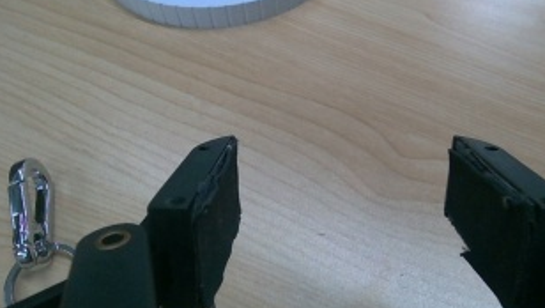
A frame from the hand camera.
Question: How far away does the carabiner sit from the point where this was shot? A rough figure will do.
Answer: It's roughly 0.17 m from the lens.

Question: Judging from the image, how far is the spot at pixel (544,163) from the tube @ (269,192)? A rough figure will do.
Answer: I don't see any tube in this image.

